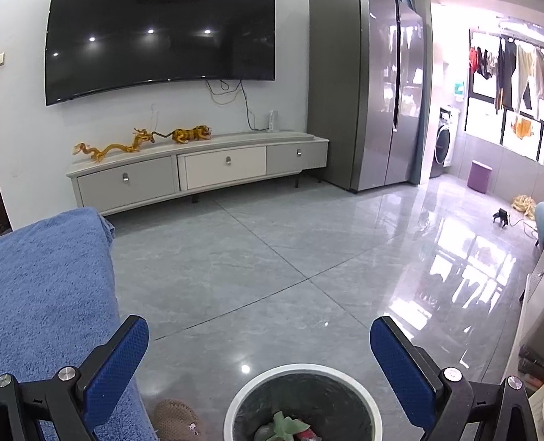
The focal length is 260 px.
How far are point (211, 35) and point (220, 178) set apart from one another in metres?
0.991

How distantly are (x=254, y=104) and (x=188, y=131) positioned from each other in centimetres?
59.8

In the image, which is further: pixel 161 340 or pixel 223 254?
pixel 223 254

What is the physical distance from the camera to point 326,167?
6.924 feet

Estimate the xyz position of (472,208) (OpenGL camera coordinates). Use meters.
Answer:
(1.980, 0.167, -2.013)

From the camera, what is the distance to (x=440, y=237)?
4.660 ft

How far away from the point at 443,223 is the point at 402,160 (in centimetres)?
76.1

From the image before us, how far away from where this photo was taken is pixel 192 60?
137.9 centimetres

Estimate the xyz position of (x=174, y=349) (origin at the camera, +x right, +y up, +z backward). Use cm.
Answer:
(-29.4, -39.0, -68.4)

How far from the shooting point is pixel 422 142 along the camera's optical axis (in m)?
2.164

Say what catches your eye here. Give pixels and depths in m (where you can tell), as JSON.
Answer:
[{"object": "round bin", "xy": [302, 375], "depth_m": 0.395}, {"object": "TV cabinet", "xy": [194, 170], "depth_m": 1.490}, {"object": "towel", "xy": [21, 293]}, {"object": "slipper", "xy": [179, 422], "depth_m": 0.423}]

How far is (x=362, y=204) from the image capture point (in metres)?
1.796

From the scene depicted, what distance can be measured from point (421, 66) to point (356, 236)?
186.1 centimetres

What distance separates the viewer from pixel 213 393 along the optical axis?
22.29 inches

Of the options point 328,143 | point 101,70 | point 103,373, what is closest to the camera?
point 103,373

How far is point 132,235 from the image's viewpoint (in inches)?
50.16

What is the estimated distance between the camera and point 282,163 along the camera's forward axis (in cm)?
183.2

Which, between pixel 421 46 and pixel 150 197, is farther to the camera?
pixel 421 46
